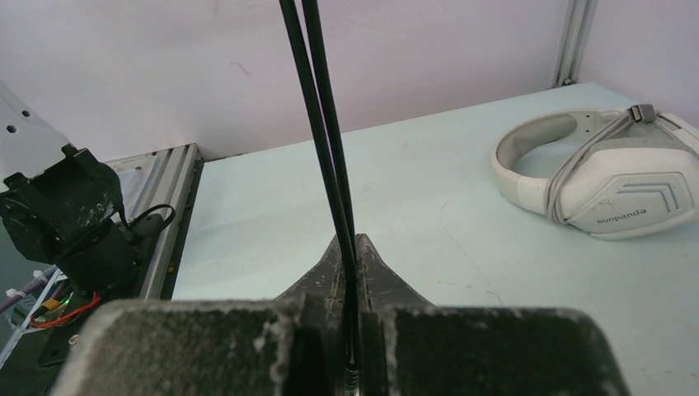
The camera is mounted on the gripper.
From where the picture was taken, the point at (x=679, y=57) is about fifty centimetres away.
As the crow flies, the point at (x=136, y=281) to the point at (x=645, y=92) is seventy-seven centimetres.
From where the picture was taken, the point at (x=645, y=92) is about fifty-six centimetres away.
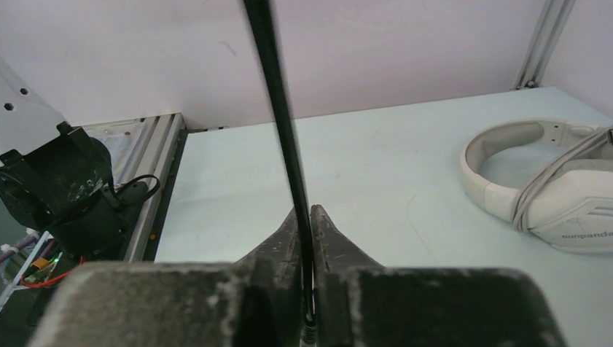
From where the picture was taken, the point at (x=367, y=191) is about forty-two centimetres away.
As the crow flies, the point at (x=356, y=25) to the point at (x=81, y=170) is forty-eight centimetres.
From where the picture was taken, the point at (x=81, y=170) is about thirty centimetres away.
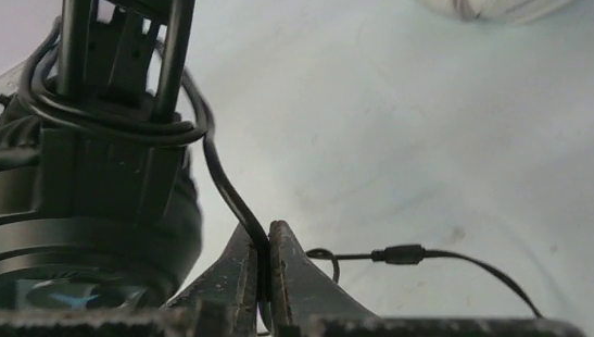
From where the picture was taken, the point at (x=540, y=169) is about forty-one centimetres away.
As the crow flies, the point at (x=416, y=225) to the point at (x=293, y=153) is fifteen centimetres.
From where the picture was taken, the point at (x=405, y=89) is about forty-nine centimetres away.
